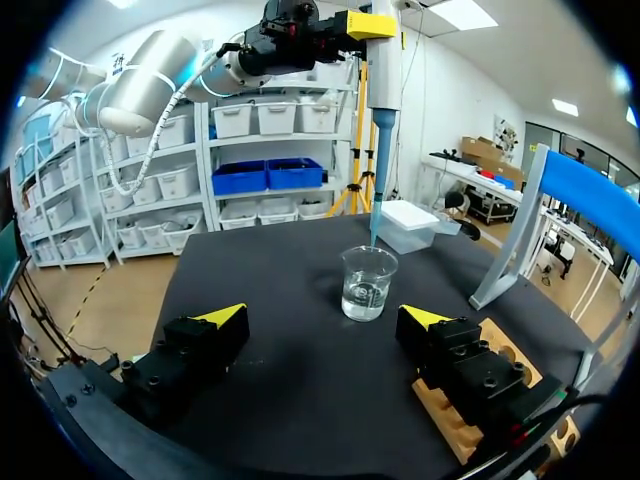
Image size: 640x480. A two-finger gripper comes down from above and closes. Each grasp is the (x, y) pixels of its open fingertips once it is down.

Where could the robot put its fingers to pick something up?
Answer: [[359, 222], [387, 227]]

